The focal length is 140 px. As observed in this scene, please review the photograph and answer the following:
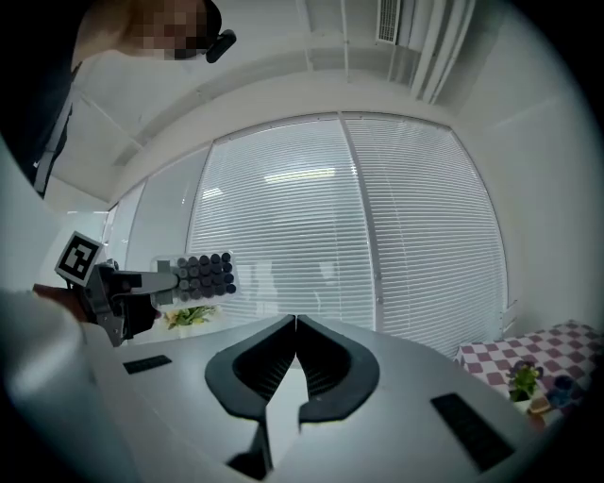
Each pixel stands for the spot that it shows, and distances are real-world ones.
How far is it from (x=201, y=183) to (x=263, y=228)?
0.66m

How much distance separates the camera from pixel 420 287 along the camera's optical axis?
1.825 ft

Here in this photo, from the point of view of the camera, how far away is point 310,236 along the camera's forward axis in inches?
26.90

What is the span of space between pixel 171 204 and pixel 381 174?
1.50 metres

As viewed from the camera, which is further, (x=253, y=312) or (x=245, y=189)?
(x=245, y=189)

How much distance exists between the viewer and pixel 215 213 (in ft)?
2.59

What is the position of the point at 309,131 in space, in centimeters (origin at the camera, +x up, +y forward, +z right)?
(77.4, 83.9, 5.2)

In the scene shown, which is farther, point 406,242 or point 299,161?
point 299,161

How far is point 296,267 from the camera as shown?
26.00 inches

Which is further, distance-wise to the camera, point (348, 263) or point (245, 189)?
point (245, 189)

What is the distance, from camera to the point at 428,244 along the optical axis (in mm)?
589

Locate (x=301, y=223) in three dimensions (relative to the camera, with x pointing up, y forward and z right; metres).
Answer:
(0.100, 0.704, 0.000)

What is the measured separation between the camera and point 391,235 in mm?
628

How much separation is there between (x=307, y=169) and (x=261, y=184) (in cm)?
27.8

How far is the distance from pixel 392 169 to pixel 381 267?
57.7 centimetres

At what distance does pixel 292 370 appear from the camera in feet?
1.50

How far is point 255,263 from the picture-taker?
2.263 feet
